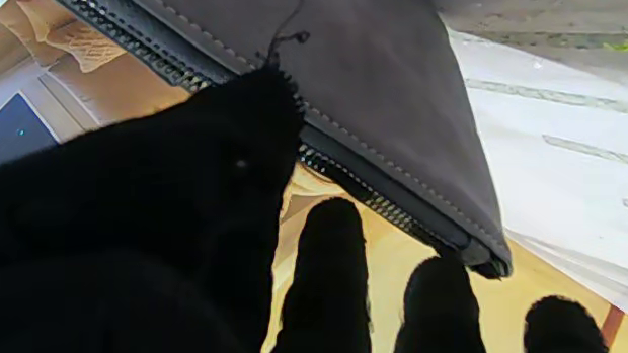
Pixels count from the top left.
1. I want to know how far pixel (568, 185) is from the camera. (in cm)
Approximately 35.9 cm.
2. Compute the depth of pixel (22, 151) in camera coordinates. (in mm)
Estimated at 849 mm.
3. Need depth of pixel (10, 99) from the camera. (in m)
0.932 m from the camera.
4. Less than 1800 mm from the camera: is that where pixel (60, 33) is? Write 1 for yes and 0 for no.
1
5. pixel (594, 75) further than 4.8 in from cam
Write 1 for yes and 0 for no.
1
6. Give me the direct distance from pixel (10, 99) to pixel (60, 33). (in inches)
My estimate is 6.1 in.
